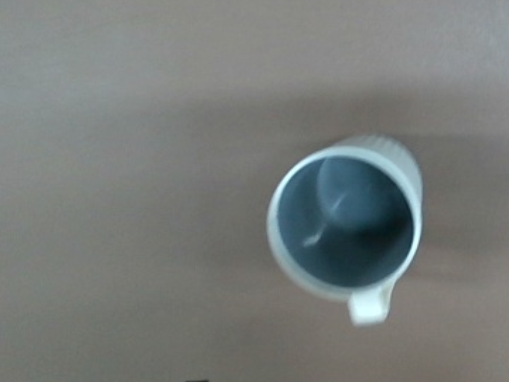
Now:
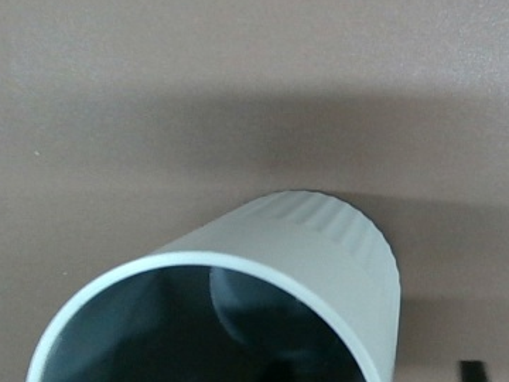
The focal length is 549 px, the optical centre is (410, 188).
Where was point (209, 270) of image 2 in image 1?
[315, 185]
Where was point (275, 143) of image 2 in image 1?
[346, 111]
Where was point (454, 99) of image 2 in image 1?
[442, 79]
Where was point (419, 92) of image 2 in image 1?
[423, 77]
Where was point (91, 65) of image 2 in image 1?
[243, 77]
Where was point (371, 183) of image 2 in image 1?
[401, 129]
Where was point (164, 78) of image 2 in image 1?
[284, 81]
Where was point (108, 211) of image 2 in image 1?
[256, 157]
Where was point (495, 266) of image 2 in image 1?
[473, 170]
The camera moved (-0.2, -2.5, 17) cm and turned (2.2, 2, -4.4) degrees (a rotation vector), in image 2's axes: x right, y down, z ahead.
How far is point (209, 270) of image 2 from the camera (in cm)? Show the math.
Same point in image 1: (315, 185)
Lens distortion: small
Without the rotation = (315, 185) rotated by (-2.2, -2, 4.4) degrees = (295, 198)
Disparity in x = 295 - 209 = 86 px
Pixels from centre = 295 - 410 = -115 px
Depth = (focal length * move right - pixels from centre * move ahead) / disparity = (549 * (-0.2) - (-115) * 17) / 86 = (-109.8 - (-1955)) / 86 = 1845.2 / 86 = 21.5 cm
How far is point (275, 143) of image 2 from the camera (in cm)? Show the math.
Same point in image 1: (346, 111)
Lens distortion: small
Without the rotation = (346, 111) rotated by (-2.2, -2, 4.4) degrees = (332, 127)
Disparity in x = 332 - 275 = 57 px
Pixels from centre = 332 - 410 = -78 px
Depth = (focal length * move right - pixels from centre * move ahead) / disparity = (549 * (-0.2) - (-78) * 17) / 57 = (-109.8 - (-1326)) / 57 = 1216.2 / 57 = 21.3 cm
